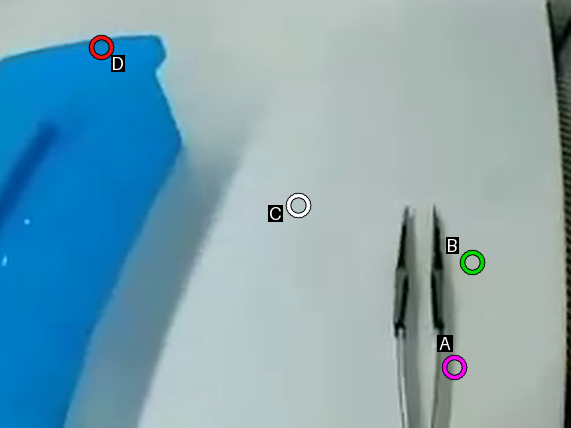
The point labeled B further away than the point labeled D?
no
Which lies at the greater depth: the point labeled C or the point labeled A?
the point labeled C
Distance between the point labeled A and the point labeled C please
approximately 82 mm
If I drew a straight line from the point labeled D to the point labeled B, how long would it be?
approximately 171 mm
